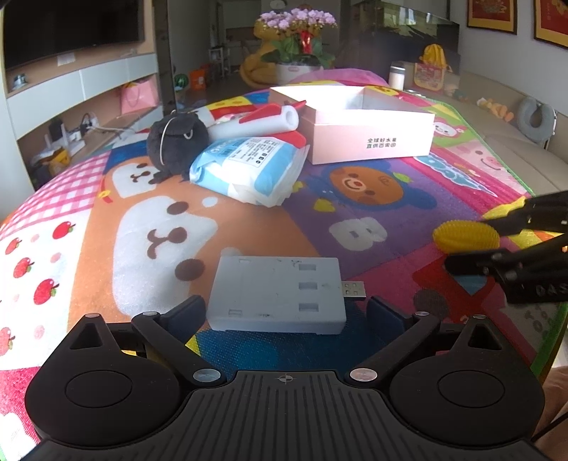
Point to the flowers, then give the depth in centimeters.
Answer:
[298, 21], 97.4 centimeters

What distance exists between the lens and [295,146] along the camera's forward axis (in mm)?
254

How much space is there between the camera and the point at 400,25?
1.786 m

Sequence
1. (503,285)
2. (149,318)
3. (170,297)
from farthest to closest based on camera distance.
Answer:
(170,297) > (503,285) > (149,318)

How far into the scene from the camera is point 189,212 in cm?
23.5

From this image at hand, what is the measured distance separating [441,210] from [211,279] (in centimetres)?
22.8

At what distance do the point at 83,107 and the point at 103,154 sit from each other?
162.7cm

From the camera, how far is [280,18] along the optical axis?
1.002 metres

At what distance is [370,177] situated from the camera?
0.287m

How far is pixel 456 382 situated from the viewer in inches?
1.95

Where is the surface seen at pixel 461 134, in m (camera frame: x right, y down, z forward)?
(0.406, -0.228, 0.483)

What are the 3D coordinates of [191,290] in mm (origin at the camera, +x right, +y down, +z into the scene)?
(-62, 38, 167)

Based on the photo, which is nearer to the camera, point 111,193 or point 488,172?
point 111,193

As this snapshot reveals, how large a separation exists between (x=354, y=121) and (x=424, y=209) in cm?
12.9

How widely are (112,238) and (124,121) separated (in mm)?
1894

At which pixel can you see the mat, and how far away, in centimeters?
(355, 220), 22.4 centimeters

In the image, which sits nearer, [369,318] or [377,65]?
[369,318]

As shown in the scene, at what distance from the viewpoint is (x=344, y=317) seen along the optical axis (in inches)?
5.21

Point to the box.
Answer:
[369, 131]

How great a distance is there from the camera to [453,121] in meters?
0.536
